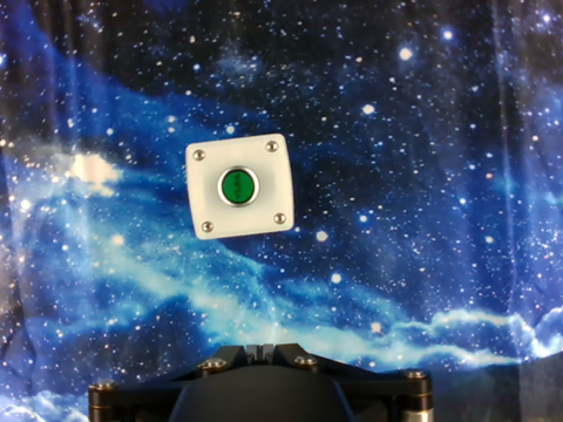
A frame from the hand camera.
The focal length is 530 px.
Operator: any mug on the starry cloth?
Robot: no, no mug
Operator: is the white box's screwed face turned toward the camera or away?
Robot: toward the camera
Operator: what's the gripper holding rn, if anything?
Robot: It isn't holding anything.
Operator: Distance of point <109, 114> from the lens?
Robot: That's 441 mm.
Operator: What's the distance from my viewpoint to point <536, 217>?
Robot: Point <536, 217> sits about 446 mm away.
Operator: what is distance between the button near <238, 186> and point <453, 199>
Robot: Somewhere around 190 mm.
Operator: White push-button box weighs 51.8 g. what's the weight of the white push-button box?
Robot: The white push-button box weighs 51.8 g.
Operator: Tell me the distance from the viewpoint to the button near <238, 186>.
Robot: I'd estimate 365 mm.
